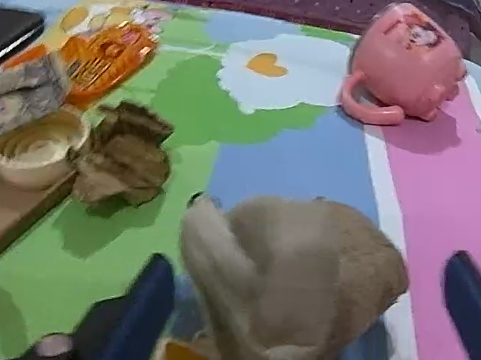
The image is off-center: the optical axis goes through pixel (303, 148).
Q1. Find the pink toy in the camera frame (x right, y down, z forward) and report its coordinates in cm.
A1. (7.2, -5.6, 31.1)

